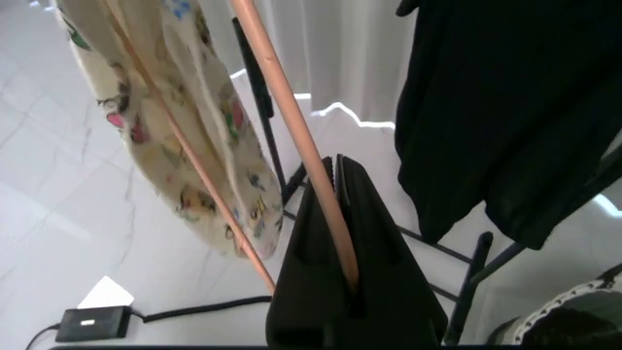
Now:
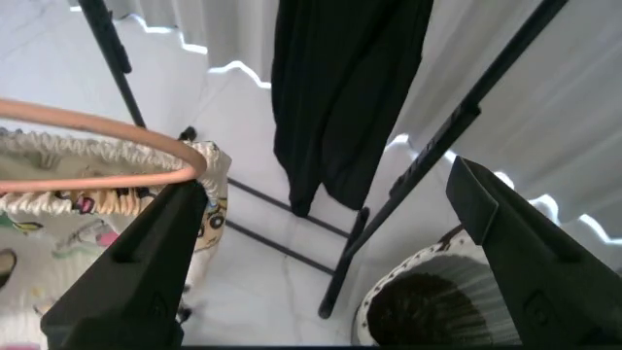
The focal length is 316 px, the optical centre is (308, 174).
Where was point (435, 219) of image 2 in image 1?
[573, 249]
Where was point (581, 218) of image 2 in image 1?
out of view
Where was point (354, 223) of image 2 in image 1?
[475, 248]
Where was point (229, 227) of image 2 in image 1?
hidden
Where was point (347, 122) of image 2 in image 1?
[519, 170]
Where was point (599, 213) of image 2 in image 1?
out of view
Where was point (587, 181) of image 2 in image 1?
out of view
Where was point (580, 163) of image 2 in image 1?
out of view
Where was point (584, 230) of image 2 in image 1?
out of view
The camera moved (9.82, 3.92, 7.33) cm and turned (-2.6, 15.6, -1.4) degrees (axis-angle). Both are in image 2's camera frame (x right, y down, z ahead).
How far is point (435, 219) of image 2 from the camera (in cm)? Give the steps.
Match in image 1: (573, 249)
Lens distortion: too large to triangulate
Depth by eye ≈ 119.5 cm
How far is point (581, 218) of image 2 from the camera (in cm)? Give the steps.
Match in image 1: out of view, so can't triangulate
Depth by eye ≈ 130.9 cm
